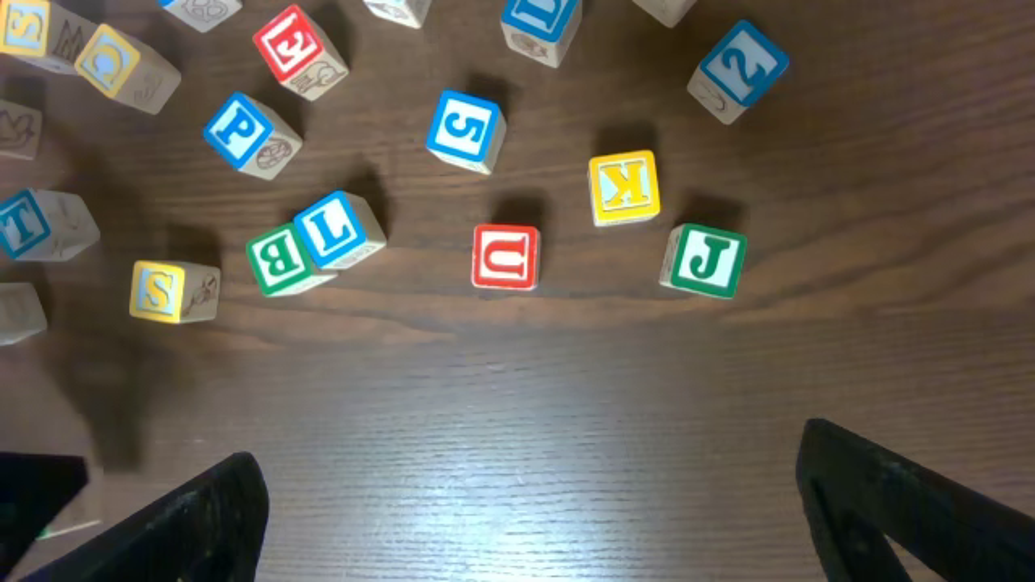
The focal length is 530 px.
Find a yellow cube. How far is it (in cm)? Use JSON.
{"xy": [623, 172], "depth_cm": 24.4}
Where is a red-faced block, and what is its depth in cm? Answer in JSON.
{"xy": [505, 269], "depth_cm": 25.2}
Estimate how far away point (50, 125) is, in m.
0.314
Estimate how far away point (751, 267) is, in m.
0.267
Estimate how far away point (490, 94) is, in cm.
28.1
